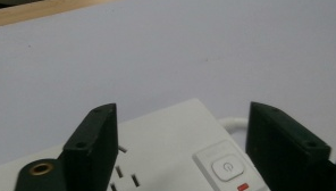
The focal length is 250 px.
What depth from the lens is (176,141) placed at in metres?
0.158

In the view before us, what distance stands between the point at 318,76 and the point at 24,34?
1.054 feet

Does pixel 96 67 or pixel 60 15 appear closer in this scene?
pixel 96 67

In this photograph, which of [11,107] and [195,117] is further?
[11,107]

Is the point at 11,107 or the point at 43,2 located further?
the point at 43,2

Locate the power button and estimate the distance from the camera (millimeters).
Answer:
(225, 169), 144 millimeters

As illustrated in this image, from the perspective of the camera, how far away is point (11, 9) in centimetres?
35.5

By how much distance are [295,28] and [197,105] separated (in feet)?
0.718

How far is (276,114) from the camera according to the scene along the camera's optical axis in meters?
0.092

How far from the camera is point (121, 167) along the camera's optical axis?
0.464 ft

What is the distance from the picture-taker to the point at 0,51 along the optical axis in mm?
251

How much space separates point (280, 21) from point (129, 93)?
238 millimetres

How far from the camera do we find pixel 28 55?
0.821ft

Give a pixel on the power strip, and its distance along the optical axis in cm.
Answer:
(166, 146), 15.5 cm

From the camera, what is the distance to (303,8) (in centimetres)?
36.8

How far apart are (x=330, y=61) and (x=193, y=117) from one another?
7.76 inches

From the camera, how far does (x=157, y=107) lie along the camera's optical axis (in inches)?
8.30

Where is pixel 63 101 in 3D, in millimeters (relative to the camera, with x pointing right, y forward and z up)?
(-90, 208, -6)

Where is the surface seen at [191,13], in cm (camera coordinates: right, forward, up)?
(3.1, 33.6, 11.0)
